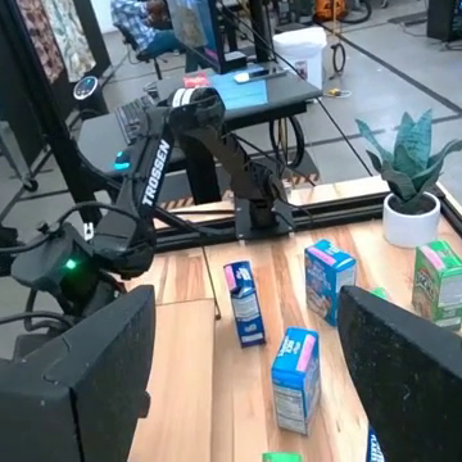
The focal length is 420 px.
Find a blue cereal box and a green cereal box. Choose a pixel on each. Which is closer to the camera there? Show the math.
Blue cereal box: pixel (329, 263), depth ~ 62.9 cm
Green cereal box: pixel (440, 270), depth ~ 57.1 cm
Compare the depths: 57.1 < 62.9
Closer: green cereal box
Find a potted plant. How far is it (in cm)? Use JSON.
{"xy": [408, 167], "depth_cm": 74.8}
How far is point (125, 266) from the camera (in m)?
0.485
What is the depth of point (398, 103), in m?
3.815
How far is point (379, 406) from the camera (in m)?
0.085
